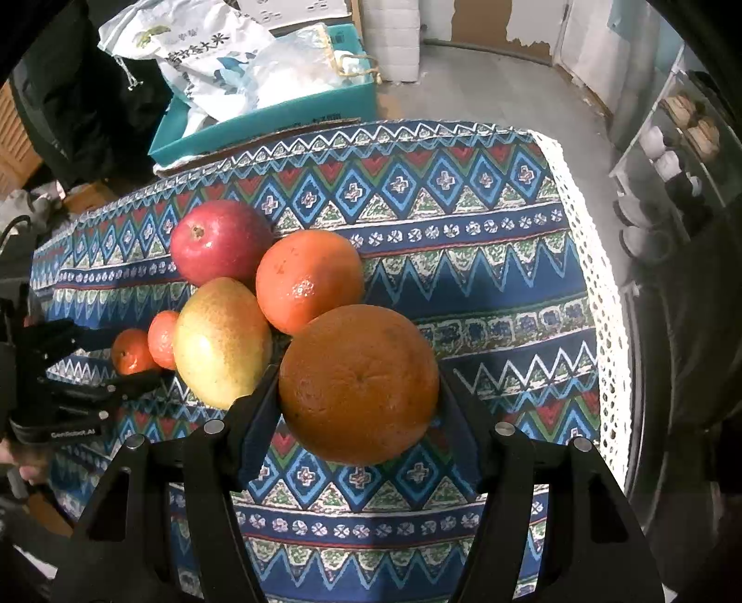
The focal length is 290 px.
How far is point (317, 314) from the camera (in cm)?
15.2
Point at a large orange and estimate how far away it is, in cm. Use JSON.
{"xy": [360, 385], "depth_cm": 8.5}
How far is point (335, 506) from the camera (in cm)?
15.2
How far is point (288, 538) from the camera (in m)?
0.140
